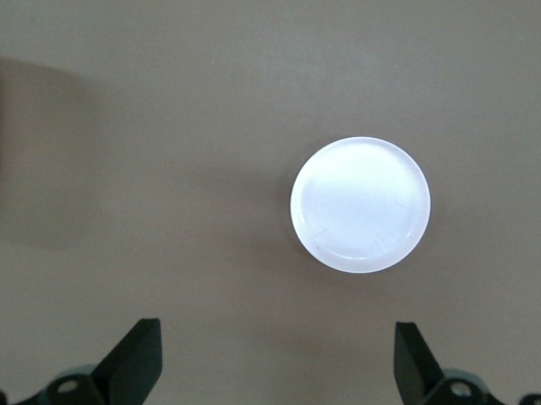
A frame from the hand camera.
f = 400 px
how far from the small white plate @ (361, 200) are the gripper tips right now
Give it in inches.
15.5
